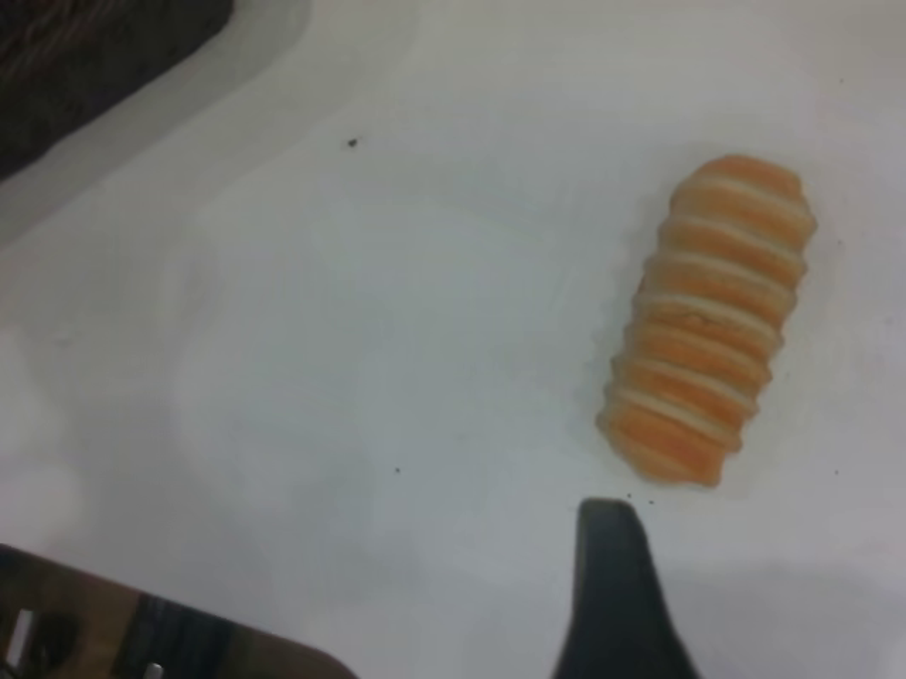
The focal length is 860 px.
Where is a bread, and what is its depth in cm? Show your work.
Pixel: (715, 297)
Edges: (655, 479), (761, 162)
Apparent span = √((761 - 655)² + (479 - 162)²) = 334 px
Physical span ≈ 14.7 cm
Distance = focal length · physical span / apparent span = 860 · 14.7 / 334 = 37.9 cm
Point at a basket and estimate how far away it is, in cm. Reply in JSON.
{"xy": [74, 55], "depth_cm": 44.8}
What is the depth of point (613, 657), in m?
0.085
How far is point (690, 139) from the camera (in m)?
0.426
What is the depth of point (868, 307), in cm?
38.9
